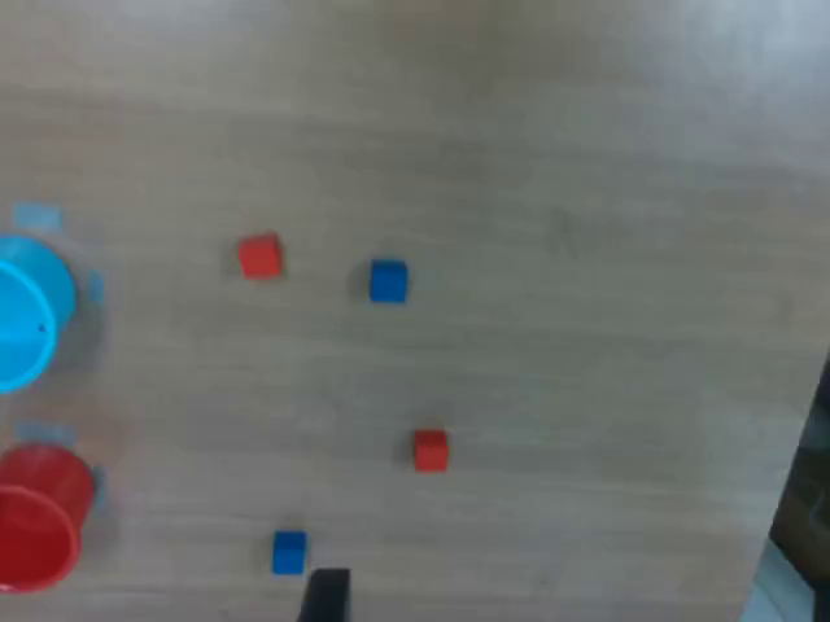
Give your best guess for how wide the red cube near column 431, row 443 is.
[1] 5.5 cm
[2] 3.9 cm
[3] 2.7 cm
3

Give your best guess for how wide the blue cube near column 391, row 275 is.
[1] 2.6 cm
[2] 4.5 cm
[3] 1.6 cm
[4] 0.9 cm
1

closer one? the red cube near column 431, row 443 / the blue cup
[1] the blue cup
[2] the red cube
1

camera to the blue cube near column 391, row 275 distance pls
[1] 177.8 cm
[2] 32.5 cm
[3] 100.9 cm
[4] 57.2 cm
4

